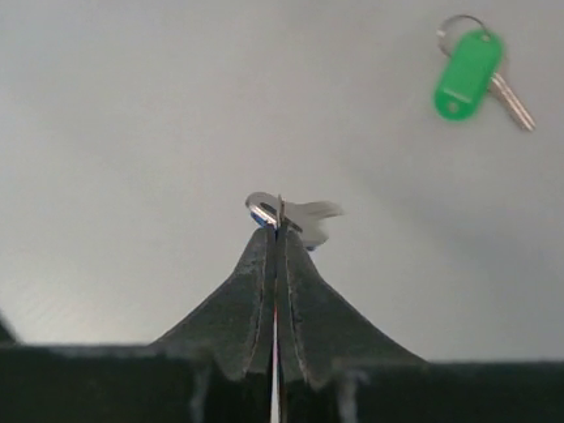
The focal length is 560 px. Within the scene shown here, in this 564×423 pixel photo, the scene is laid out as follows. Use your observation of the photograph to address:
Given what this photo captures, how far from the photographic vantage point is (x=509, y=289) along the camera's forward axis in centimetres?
25.8

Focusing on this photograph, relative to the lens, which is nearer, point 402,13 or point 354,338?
point 354,338

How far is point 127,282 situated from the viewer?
0.277 m

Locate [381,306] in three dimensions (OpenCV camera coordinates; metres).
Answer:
(0.046, 0.043, 0.263)

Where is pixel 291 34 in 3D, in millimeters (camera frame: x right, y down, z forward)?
(5, -93, 292)

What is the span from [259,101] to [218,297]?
0.203 metres

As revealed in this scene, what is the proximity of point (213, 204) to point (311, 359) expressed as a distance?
21.4 centimetres

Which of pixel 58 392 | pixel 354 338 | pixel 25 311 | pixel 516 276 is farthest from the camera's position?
pixel 25 311

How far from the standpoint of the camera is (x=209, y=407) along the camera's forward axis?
3.8 cm

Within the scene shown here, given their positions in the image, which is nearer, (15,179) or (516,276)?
(516,276)

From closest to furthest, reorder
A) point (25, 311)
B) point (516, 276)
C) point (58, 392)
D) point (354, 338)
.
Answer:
point (58, 392) < point (354, 338) < point (516, 276) < point (25, 311)

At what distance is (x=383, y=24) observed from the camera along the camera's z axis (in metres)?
0.288

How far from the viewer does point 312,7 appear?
0.294 m

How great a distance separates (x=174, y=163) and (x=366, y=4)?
131 mm

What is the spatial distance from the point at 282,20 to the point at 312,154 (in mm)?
77

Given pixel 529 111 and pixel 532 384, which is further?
pixel 529 111

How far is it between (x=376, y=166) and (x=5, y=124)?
0.649 ft

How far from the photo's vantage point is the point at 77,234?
0.284 metres

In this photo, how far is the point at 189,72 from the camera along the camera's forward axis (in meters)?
0.294

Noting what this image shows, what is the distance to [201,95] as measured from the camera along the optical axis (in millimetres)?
291

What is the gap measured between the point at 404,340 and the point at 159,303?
116 mm

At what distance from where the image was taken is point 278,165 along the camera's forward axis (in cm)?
28.0

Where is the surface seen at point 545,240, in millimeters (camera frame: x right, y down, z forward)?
(121, 13, 260)
